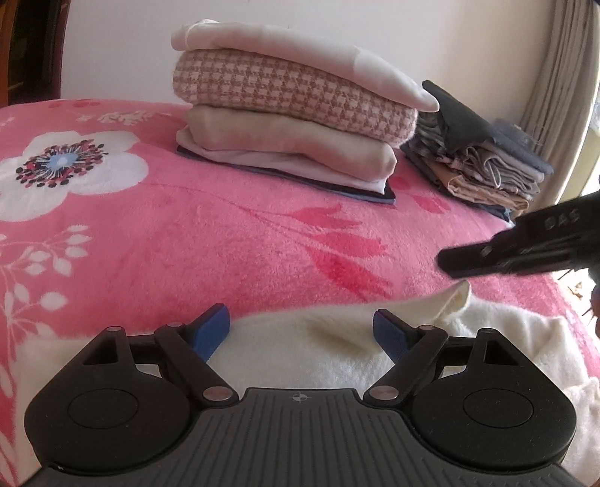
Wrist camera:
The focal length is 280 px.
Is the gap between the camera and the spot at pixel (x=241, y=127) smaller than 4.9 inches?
no

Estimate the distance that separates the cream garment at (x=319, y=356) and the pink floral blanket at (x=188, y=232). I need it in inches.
around 5 inches

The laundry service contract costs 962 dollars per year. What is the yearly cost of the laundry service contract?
962 dollars

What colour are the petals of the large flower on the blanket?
White

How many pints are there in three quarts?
There are six pints in three quarts.

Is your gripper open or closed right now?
My gripper is open, with its two fingers spread apart.

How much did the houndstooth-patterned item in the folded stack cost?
I can't tell its cost from the photo.

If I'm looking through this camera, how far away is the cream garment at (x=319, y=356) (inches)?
around 6 inches

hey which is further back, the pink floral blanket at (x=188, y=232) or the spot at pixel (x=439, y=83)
the spot at pixel (x=439, y=83)

